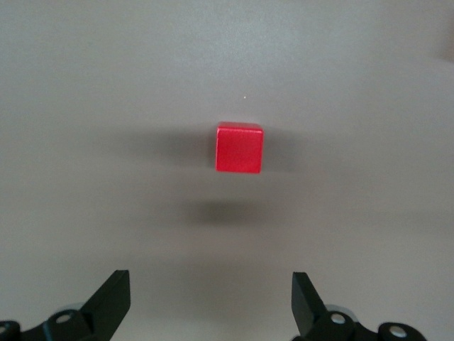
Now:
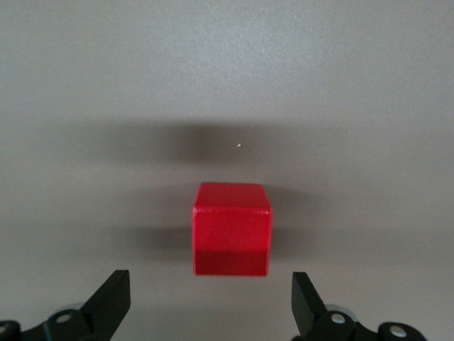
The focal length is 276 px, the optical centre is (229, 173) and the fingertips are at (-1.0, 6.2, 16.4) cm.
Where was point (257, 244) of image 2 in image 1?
[255, 152]
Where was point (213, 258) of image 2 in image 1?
[228, 160]
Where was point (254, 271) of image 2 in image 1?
[252, 169]
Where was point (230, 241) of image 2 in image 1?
[238, 150]
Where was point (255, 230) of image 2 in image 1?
[253, 143]
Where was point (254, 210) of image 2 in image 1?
[253, 131]
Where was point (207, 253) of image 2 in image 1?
[224, 156]
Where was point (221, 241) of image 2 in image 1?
[233, 149]
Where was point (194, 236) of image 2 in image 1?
[217, 146]
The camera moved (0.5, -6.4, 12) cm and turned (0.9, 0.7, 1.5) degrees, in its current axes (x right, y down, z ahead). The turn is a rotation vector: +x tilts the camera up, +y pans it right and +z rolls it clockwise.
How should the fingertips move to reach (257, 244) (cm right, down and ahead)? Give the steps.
Same point in image 1: (255, 152)
Lens distortion: small
Corrected for the turn = (255, 152) rotated by (-0.9, -0.7, -1.5) degrees = (251, 156)
Parallax in y = 156 − 244 = -88 px
Pixels from centre = 156 − 173 = -17 px
Depth = (focal length × move down − pixels from centre × move ahead) ÷ parallax = (276 × (-6.4) − (-17) × 12) ÷ (-88) = (-1766.4 − (-204)) ÷ (-88) = -1562.4 ÷ (-88) = 17.8 cm
Right of the camera = (x − centre x) × depth ÷ focal length = (257 − 229) × 17.8 ÷ 276 = 1.8 cm
Down from the camera = (y − centre y) × depth ÷ focal length = (244 − 173) × 17.8 ÷ 276 = 4.6 cm
From the fingertips = (right, down, depth) − fingertips = (1.8, 4.6, 17.8) − (-1.0, 6.2, 16.4) = (2.8, -1.6, 1.4) cm
Between the fingers? no
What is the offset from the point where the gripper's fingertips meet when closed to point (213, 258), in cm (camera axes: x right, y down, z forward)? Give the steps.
Same point in image 1: (228, 160)
Lens distortion: small
Corrected for the turn = (228, 160) rotated by (-0.9, -0.7, -1.5) degrees = (224, 164)
Parallax in y = 164 − 258 = -94 px
Pixels from centre = 164 − 173 = -9 px
Depth = (focal length × move down − pixels from centre × move ahead) ÷ parallax = (276 × (-6.4) − (-9) × 12) ÷ (-94) = (-1766.4 − (-108)) ÷ (-94) = -1658.4 ÷ (-94) = 17.6 cm
Right of the camera = (x − centre x) × depth ÷ focal length = (213 − 229) × 17.6 ÷ 276 = -1.0 cm
Down from the camera = (y − centre y) × depth ÷ focal length = (258 − 173) × 17.6 ÷ 276 = 5.4 cm
From the fingertips = (right, down, depth) − fingertips = (-1.0, 5.4, 17.6) − (-1.0, 6.2, 16.4) = (0.0, -0.8, 1.2) cm
Between the fingers? maybe
